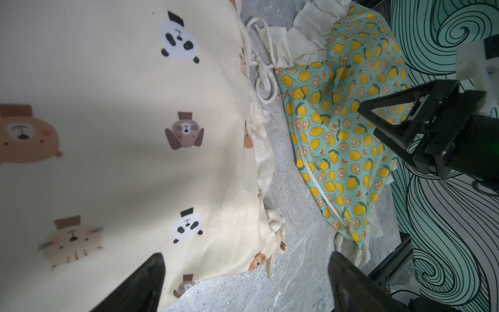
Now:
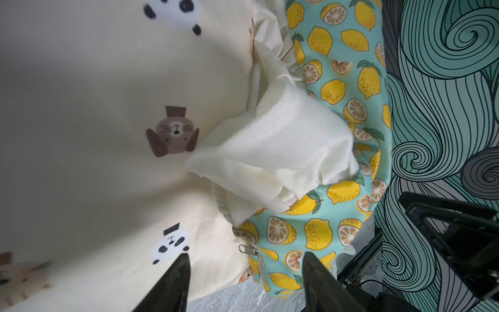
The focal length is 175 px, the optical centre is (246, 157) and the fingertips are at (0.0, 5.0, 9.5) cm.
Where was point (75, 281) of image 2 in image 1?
[118, 247]
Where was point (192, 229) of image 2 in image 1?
[204, 214]
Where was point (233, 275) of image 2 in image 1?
[242, 259]
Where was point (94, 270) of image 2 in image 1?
[130, 240]
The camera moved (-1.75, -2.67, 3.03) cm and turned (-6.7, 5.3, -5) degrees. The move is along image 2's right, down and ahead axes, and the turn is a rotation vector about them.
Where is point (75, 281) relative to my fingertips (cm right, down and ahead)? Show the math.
Same point in image 1: (118, 247)
Lens distortion: small
Corrected for the turn = (118, 247) rotated by (6.7, -5.3, 5) degrees = (92, 216)
Parallax in y = 216 − 281 = -65 px
Pixels from centre = 216 − 157 = 59 px
Depth = (focal length × move down − pixels from centre × move ahead) ÷ parallax = (175 × (-2.67) − 59 × 3.03) ÷ (-65) = (-467.25 − 178.77) ÷ (-65) = -646.02 ÷ (-65) = 9.9 cm
Right of the camera ≈ -9.8 cm
Down from the camera ≈ 6.6 cm
From the fingertips = (right, down, depth) − fingertips = (-9.8, 6.6, 9.9) − (0.0, 5.0, 9.5) = (-9.8, 1.6, 0.4) cm
Would closing now pinch that exact spot? no
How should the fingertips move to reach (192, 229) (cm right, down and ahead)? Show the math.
Same point in image 1: (204, 214)
Lens distortion: small
Corrected for the turn = (204, 214) rotated by (6.7, -5.3, 5) degrees = (184, 189)
Parallax in y = 189 − 229 = -40 px
Pixels from centre = 189 − 157 = 32 px
Depth = (focal length × move down − pixels from centre × move ahead) ÷ parallax = (175 × (-2.67) − 32 × 3.03) ÷ (-40) = (-467.25 − 96.96) ÷ (-40) = -564.21 ÷ (-40) = 14.1 cm
Right of the camera ≈ -4.4 cm
Down from the camera ≈ 5.4 cm
From the fingertips = (right, down, depth) − fingertips = (-4.4, 5.4, 14.1) − (0.0, 5.0, 9.5) = (-4.4, 0.4, 4.6) cm
Would closing now pinch that exact spot? no
